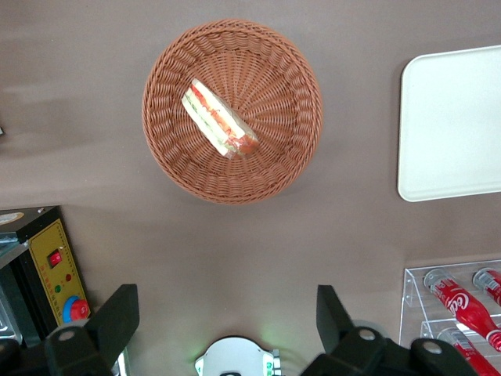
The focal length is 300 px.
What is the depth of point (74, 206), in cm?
59.9
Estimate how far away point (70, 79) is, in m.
0.522
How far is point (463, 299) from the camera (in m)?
0.573
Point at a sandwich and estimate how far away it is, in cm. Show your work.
Location: (219, 119)
Edges: (203, 134), (230, 108)
Size in the image = sqrt((230 - 203)^2 + (134 - 108)^2) = 37 px
Actual size: about 5.5 cm
Distance from the camera = focal length * actual size / size in the image = 300 * 5.5 / 37 = 44.6 cm
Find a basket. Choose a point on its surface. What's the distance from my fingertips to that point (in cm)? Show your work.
Where the fingertips would meet: pixel (230, 289), depth: about 16.3 cm
Basket: pixel (274, 71), depth: about 50.9 cm
Forward = object depth - fingertip depth = 50.9 - 16.3 = 34.6 cm
Right of the fingertips: about 4.9 cm
Down from the fingertips: about -25.5 cm
Straight-line distance = sqrt(forward^2 + right^2 + down^2) = sqrt(34.6^2 + 4.9^2 + (-25.5)^2) = 43.3 cm
